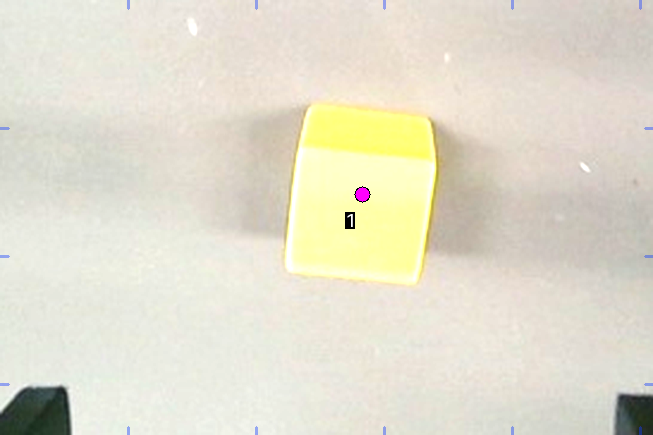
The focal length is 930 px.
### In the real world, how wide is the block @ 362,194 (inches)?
2.0

